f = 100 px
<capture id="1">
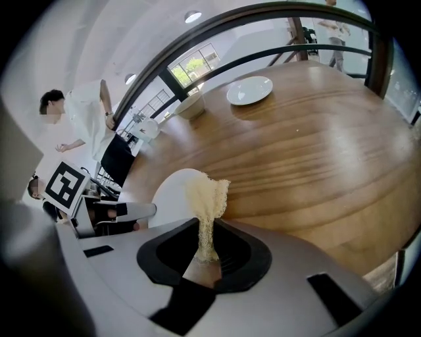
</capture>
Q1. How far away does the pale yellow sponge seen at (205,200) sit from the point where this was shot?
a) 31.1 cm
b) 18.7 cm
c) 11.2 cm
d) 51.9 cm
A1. c

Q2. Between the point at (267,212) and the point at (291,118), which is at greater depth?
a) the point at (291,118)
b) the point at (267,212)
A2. a

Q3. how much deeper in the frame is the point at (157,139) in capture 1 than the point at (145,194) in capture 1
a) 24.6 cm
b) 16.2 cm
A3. b

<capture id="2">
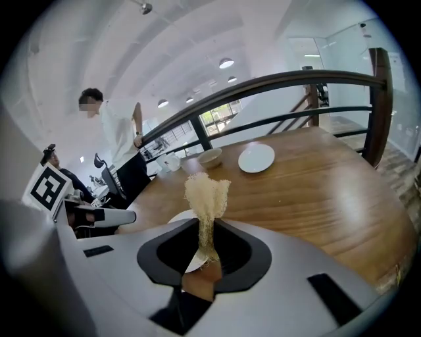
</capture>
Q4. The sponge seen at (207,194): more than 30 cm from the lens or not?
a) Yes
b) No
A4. b

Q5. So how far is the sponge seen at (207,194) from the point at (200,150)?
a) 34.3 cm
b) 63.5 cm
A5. b

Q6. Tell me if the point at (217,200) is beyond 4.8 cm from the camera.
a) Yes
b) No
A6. a

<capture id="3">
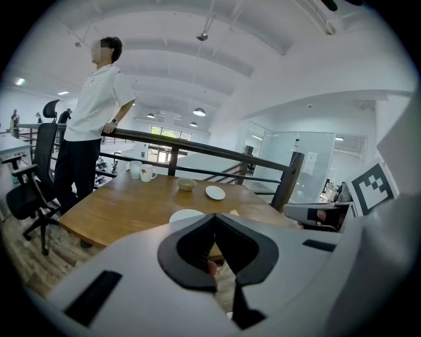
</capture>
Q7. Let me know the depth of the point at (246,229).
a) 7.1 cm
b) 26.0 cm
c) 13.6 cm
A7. a

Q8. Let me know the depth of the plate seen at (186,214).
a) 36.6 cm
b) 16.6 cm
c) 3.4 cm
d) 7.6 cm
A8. a

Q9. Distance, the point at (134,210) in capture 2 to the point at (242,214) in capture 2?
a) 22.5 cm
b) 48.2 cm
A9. b

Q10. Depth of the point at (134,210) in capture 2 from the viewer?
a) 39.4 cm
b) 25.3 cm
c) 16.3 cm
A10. a

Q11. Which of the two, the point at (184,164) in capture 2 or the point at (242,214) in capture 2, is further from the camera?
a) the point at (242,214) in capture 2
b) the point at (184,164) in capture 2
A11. b

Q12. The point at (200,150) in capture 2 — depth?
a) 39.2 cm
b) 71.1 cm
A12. b

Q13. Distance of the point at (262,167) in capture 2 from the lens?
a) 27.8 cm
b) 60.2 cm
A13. a

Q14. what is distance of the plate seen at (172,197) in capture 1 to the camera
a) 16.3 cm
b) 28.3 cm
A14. a

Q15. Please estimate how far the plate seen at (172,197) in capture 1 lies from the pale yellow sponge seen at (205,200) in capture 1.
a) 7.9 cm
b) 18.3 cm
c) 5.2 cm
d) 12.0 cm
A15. a

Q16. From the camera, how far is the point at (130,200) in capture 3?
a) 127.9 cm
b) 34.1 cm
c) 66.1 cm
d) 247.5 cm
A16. b

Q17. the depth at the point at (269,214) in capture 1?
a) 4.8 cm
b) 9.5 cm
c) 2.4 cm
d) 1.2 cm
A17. b

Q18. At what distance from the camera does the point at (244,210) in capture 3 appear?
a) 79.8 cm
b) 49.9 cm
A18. b

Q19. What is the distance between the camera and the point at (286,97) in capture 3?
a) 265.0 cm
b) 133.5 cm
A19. b

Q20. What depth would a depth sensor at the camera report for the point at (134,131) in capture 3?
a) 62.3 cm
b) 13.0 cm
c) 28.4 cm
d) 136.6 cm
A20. a

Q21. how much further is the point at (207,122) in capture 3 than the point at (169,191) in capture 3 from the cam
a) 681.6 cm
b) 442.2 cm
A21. b

